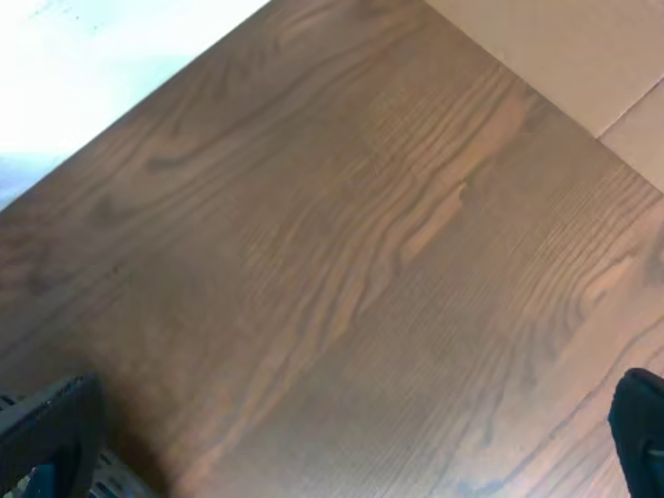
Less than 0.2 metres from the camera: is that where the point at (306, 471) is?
no
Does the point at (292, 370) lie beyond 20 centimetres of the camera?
yes
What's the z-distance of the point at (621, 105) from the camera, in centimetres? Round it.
46 centimetres from the camera.
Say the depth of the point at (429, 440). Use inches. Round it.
Roughly 17 inches.
